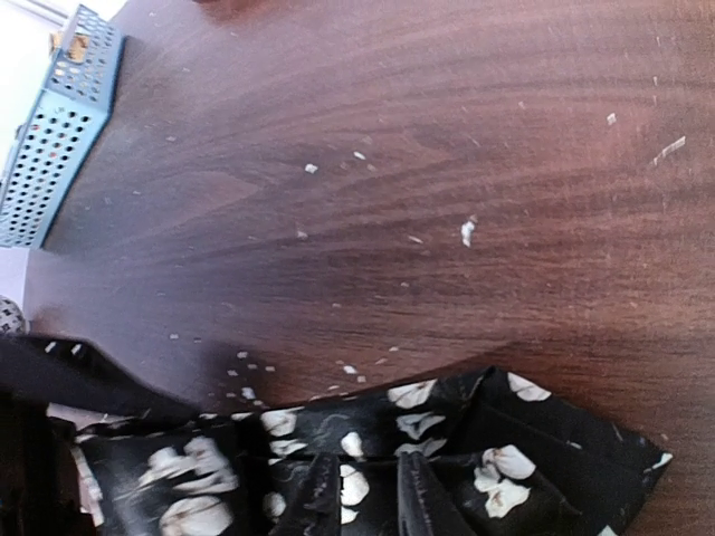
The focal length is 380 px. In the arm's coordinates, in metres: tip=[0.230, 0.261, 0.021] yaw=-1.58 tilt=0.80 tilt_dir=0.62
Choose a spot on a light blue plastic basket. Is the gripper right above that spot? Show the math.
Light blue plastic basket: at (58, 134)
Going straight down, the gripper lands at: (381, 462)
Offset right in the image ≈ -0.334 m
Offset up in the image ≈ 0.229 m
Image right, in the arm's axes = (cos(yaw), sin(yaw)) = (cos(-1.58), sin(-1.58)) = (-0.009, -1.000)
Image up, in the arm's axes = (-sin(yaw), cos(yaw)) = (1.000, -0.009)
Move = offset right × image right + offset up × image up = -0.334 × (-0.009, -1.000) + 0.229 × (1.000, -0.009) = (0.232, 0.332) m
New position = tip + move = (0.230, 0.261) + (0.232, 0.332) = (0.462, 0.593) m
Distance to move = √(0.232² + 0.332²) = 0.405 m
Lined up (within 0.02 m)? 0.405 ≥ 0.02, so no
